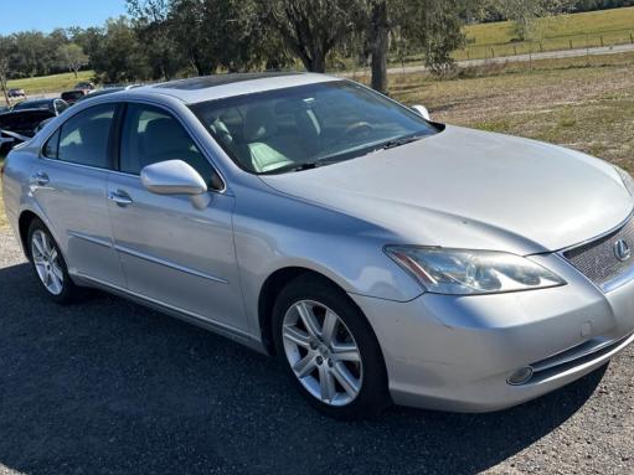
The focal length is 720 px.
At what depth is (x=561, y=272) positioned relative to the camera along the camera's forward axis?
3.01 m

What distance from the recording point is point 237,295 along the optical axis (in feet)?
12.6

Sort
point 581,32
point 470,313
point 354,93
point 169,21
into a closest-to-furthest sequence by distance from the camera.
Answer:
1. point 470,313
2. point 354,93
3. point 169,21
4. point 581,32

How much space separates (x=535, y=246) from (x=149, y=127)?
2.58 meters

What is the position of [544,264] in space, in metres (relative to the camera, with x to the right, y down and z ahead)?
(0.95, 0.11, 3.00)

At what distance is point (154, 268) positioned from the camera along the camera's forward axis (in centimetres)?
440

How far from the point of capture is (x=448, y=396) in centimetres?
304

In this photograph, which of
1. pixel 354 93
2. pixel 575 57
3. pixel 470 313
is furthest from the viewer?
pixel 575 57

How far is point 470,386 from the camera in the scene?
2979 mm

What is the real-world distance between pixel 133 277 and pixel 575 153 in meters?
2.86

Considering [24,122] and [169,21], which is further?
[169,21]

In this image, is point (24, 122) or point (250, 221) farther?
point (24, 122)

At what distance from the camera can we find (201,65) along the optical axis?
99.6 feet

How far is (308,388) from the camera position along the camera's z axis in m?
3.64

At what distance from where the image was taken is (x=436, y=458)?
3.18 meters

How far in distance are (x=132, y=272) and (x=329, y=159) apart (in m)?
1.53

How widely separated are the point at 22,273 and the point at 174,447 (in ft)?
13.4

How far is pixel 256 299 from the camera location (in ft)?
12.2

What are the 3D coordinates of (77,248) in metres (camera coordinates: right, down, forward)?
(-1.70, 0.08, 5.22)

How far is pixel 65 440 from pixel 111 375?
0.74 meters

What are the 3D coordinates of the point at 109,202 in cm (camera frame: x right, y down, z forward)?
(-132, -22, 467)

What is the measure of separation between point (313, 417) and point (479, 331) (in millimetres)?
1151

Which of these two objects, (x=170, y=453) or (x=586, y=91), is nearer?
(x=170, y=453)
